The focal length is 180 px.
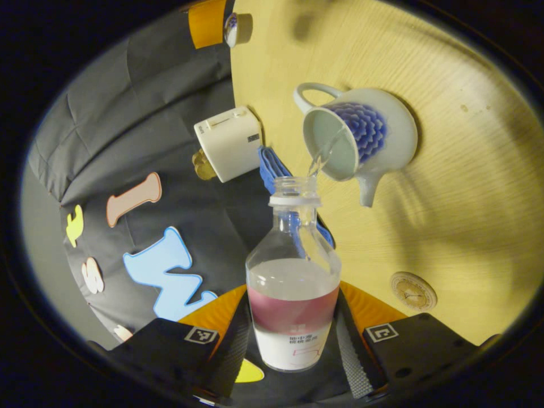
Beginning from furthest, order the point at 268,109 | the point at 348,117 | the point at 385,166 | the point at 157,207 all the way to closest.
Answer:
1. the point at 157,207
2. the point at 268,109
3. the point at 385,166
4. the point at 348,117

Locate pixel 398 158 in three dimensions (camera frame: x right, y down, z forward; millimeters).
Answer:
(89, -38, 103)

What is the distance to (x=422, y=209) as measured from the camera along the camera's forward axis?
13.5 cm

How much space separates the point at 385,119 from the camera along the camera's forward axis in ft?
0.29

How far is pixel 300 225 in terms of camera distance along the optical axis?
101 mm

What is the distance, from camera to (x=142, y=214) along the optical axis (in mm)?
566

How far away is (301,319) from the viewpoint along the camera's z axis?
0.280 ft

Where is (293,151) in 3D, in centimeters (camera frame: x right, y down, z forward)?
(4.5, -12.8, 36.7)

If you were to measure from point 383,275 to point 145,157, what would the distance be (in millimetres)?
947

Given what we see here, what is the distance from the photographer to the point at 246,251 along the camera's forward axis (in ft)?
1.77

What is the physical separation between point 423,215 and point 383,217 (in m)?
0.07

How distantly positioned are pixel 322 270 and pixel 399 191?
0.460 ft

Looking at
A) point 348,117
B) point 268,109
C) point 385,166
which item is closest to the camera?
point 348,117

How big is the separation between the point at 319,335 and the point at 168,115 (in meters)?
0.95

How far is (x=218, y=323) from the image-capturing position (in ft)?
0.26

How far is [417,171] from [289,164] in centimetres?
32.4

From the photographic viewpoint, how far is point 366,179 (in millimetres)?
115

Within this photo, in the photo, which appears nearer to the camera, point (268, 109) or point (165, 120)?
point (268, 109)

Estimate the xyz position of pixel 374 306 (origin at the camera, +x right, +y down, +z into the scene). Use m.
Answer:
(0.063, 0.074, 0.083)

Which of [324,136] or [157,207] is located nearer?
[324,136]

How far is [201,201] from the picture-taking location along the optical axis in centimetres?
58.9

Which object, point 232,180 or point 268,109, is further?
point 232,180

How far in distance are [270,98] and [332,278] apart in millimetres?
382
